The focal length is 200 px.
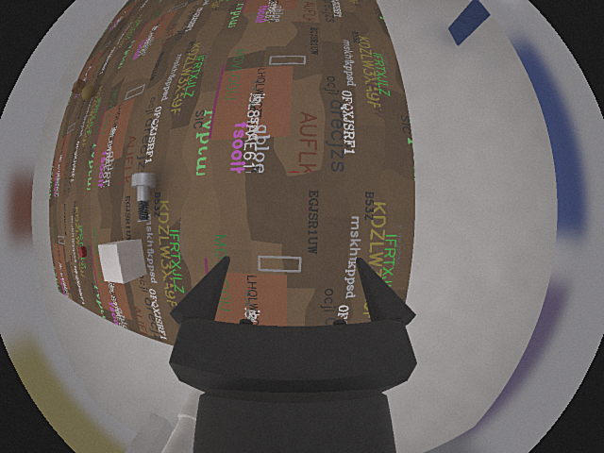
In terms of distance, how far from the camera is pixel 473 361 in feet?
4.238

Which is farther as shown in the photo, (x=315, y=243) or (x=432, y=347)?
(x=432, y=347)

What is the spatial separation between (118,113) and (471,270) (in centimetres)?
209.2

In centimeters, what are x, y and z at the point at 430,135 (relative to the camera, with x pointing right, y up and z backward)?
(93.2, 65.9, -112.8)

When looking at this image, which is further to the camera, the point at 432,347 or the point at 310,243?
the point at 432,347

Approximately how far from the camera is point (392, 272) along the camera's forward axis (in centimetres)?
24.4

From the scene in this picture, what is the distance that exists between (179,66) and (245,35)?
12.5cm

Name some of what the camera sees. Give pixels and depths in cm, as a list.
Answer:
- cube [122,260]: 18.9 cm
- bolt [143,192]: 20.7 cm
- cap [82,251]: 22.4 cm

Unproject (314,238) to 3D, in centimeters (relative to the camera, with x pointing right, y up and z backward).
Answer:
(1.5, -1.4, -24.0)

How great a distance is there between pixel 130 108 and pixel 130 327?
0.410m

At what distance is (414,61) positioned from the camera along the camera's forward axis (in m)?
1.079

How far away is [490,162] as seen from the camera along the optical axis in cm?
114.4

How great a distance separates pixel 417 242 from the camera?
1.177m

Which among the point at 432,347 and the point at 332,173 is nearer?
the point at 332,173

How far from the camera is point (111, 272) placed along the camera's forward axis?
184 mm

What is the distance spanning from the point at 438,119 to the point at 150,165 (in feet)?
5.618

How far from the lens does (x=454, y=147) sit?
1.135 m

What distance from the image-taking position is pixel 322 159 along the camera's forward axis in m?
0.233
